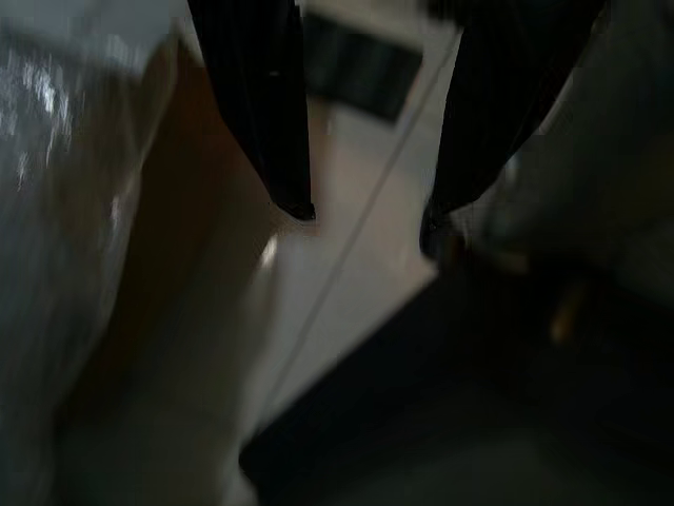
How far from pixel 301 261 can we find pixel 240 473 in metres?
0.39

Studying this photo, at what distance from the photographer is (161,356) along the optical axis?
2.525 feet

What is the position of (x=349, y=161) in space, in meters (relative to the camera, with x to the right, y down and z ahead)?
(0.022, -0.164, 0.689)

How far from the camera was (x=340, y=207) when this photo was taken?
686mm

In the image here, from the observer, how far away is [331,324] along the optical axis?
2.232ft

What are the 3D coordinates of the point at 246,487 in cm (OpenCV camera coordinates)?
(-15.6, 39.8, 73.1)

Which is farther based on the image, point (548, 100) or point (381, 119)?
point (381, 119)

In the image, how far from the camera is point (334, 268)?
683 mm

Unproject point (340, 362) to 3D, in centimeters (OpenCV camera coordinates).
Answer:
(0.8, 16.2, 67.5)

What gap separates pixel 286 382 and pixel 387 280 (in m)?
0.24

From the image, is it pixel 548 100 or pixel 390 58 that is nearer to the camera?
pixel 548 100

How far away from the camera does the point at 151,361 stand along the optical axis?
78.0 centimetres

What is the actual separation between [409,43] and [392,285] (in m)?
0.40

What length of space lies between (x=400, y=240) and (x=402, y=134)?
6.93 inches

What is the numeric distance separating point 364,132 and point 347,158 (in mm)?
53

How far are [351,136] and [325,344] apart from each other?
1.129ft

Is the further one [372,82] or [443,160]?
[372,82]

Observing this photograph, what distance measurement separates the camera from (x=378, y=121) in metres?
0.69

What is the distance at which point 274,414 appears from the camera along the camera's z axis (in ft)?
2.30

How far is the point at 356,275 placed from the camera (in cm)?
67.9

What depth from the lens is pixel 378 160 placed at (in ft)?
2.25
